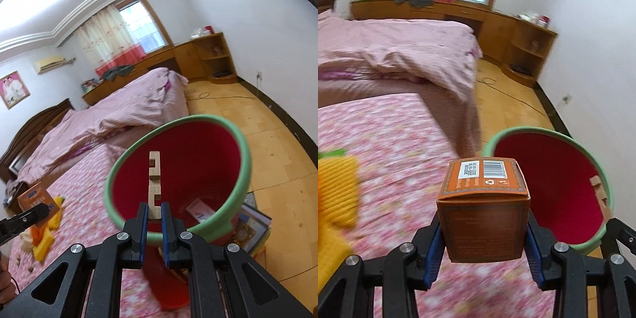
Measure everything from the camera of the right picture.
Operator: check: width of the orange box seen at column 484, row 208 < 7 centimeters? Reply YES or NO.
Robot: YES.
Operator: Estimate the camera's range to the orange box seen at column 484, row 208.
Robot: Approximately 8.7 centimeters.
